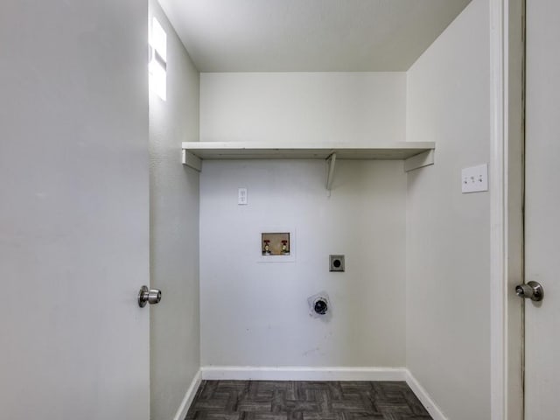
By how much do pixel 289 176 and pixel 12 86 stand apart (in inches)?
60.5

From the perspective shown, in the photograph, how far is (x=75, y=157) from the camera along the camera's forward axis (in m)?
0.52

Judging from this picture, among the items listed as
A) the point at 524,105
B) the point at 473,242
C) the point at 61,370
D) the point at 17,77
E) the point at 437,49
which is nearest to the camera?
the point at 17,77

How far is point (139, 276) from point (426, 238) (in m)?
1.58

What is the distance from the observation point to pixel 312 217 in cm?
187

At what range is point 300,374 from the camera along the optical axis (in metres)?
1.83

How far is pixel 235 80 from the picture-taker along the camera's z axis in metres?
1.86

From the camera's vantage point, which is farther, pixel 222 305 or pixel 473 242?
pixel 222 305

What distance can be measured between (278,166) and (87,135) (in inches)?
54.1

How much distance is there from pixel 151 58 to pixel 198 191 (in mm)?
870

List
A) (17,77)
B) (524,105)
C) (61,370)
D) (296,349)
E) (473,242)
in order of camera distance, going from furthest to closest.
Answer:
(296,349) → (473,242) → (524,105) → (61,370) → (17,77)

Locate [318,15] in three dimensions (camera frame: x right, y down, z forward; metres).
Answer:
(0.20, -0.98, 1.30)

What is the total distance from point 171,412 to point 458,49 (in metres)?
2.39

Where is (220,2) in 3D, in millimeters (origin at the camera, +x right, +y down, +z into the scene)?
(-281, -988, 1222)

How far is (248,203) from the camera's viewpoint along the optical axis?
6.13 feet

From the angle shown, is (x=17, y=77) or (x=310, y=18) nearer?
(x=17, y=77)

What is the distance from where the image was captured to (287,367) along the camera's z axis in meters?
1.85

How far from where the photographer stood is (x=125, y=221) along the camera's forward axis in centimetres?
69

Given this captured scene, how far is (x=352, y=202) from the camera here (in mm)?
1863

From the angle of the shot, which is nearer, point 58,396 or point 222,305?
point 58,396

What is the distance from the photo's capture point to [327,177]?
1832 millimetres

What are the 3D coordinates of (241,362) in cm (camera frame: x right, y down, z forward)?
(-28, 110, 186)

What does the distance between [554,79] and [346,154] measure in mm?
977
